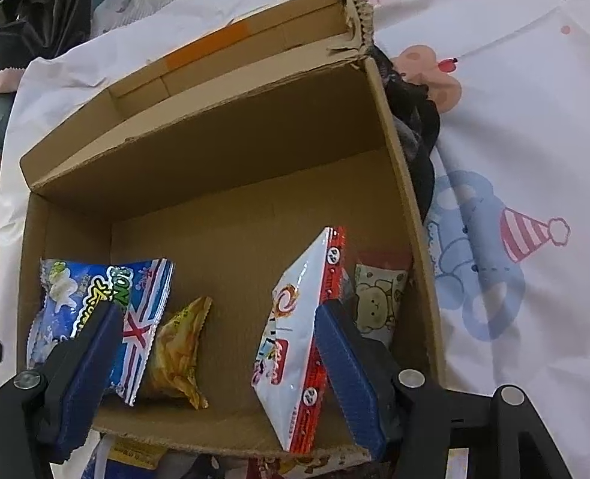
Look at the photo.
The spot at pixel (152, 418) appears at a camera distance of 21 cm.
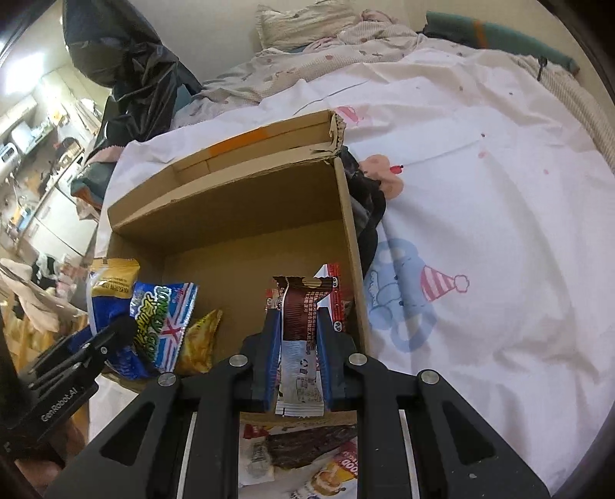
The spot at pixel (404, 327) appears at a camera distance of 20 cm.
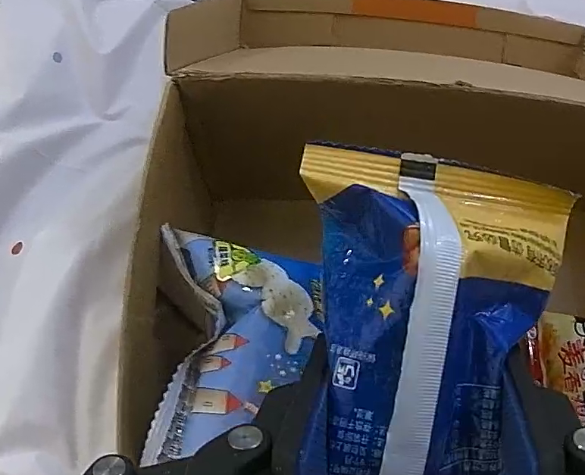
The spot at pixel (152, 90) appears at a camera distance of 39 cm.
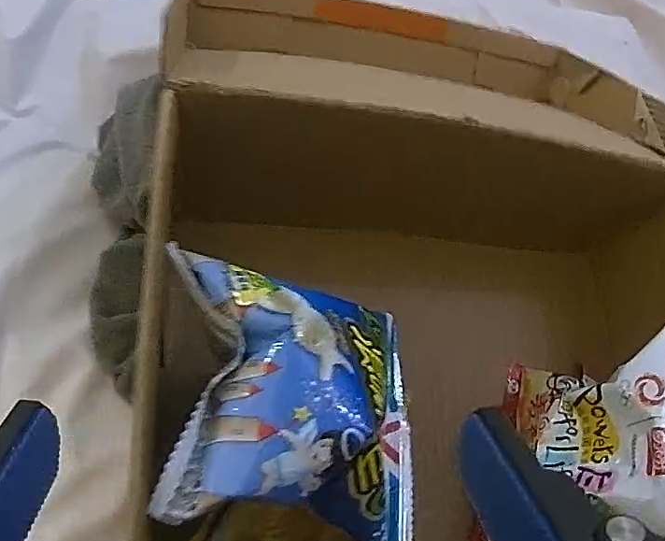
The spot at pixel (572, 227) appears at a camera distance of 32 cm.
